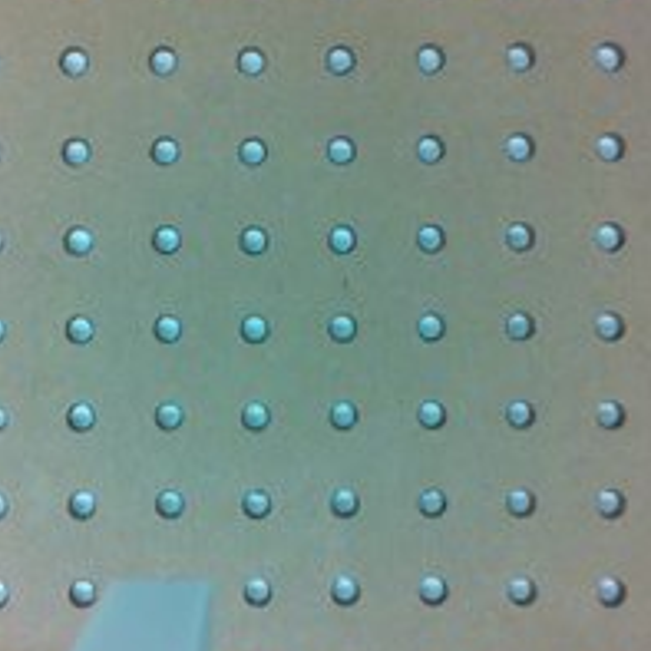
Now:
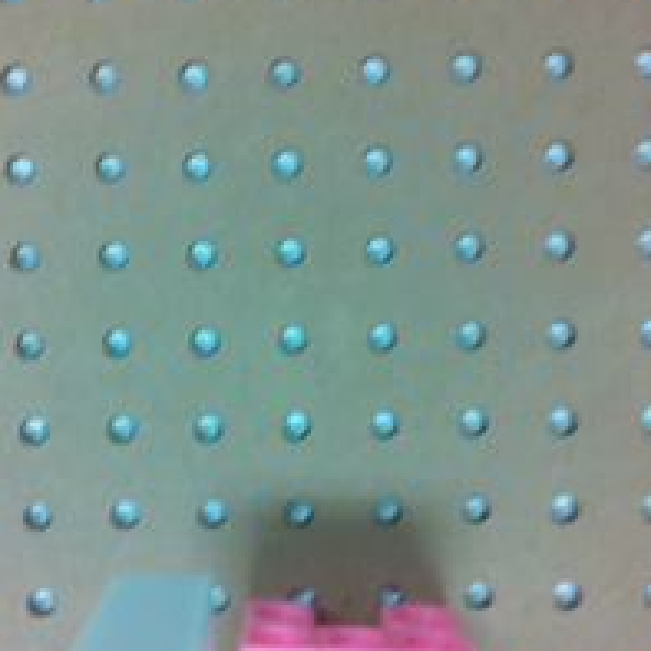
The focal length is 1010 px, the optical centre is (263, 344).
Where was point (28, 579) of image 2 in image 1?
out of view
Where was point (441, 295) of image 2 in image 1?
[140, 464]
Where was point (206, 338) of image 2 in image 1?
out of view
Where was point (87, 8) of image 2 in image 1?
out of view
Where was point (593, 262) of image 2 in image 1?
[287, 434]
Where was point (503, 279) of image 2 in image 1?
[201, 449]
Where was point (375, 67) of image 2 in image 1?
[78, 241]
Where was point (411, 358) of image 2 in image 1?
[110, 525]
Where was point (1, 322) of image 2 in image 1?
out of view
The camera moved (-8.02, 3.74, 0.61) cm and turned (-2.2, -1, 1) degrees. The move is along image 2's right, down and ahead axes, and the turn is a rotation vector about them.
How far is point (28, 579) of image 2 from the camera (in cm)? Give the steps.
Same point in image 1: out of view, so can't triangulate
Estimated depth: about 29.5 cm
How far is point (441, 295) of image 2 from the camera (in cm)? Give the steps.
Same point in image 1: (140, 464)
Lens distortion: small
Without the rotation = (140, 464) rotated by (2.2, 1, -1) degrees = (160, 427)
Parallax in x = 160 - 441 = -281 px
Pixels from centre = 160 - 263 = -103 px
Depth = (focal length * move right - pixels from centre * move ahead) / parallax = (1010 * (-8.02) - (-103) * 0.61) / (-281) = (-8100.2 - (-62.83)) / (-281) = -8037.37 / (-281) = 28.6 cm
